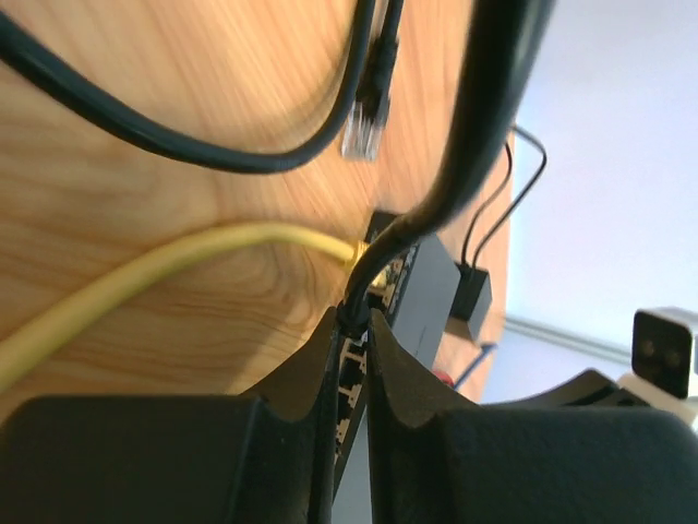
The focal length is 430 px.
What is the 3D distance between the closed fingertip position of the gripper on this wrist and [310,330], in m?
0.025

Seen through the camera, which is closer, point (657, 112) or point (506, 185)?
point (657, 112)

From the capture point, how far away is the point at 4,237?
68mm

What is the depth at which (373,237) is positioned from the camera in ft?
0.615

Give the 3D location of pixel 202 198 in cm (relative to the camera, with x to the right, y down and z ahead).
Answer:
(-3.7, -1.6, 10.2)

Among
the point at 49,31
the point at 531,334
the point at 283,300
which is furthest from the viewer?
the point at 531,334

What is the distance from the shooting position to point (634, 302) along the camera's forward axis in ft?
2.250

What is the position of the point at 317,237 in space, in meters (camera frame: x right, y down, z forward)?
(-0.013, -0.010, 0.147)

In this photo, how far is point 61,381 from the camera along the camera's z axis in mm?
82

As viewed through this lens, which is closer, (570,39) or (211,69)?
(211,69)

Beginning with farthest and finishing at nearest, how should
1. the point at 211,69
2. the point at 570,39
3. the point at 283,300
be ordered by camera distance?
the point at 570,39, the point at 283,300, the point at 211,69

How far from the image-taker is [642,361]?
242 mm

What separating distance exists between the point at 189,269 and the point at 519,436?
9.1 centimetres

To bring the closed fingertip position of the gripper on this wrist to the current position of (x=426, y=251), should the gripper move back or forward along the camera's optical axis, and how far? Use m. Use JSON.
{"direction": "forward", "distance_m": 0.040}

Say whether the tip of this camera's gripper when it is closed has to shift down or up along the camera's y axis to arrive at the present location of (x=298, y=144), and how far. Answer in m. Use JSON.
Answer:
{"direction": "up", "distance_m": 0.057}

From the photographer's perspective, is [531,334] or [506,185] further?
[531,334]

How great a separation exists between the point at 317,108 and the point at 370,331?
0.236ft

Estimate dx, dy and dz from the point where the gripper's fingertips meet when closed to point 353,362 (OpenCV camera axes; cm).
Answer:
(0.0, 1.5, 0.6)

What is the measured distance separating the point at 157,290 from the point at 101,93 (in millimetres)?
43

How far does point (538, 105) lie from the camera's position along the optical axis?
0.432 m

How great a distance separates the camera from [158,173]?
0.297 feet

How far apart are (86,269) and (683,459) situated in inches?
3.64

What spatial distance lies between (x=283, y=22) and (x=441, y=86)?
0.138 meters

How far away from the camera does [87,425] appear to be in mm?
33

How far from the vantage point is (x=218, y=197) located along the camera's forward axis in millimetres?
107

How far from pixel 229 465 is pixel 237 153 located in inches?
3.46

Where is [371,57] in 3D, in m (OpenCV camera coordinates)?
(0.005, -0.073, 0.149)
